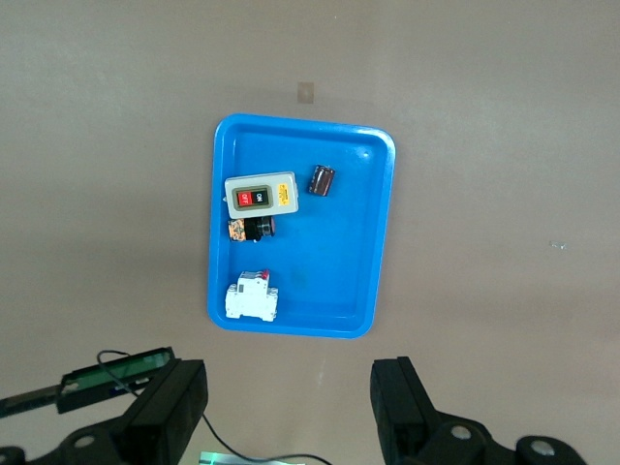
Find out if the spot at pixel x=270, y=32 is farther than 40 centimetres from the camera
yes
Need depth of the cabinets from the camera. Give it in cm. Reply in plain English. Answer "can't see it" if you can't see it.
can't see it
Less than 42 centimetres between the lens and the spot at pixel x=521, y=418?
no
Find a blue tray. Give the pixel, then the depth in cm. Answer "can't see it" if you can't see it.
x=367, y=232, 59.3 centimetres
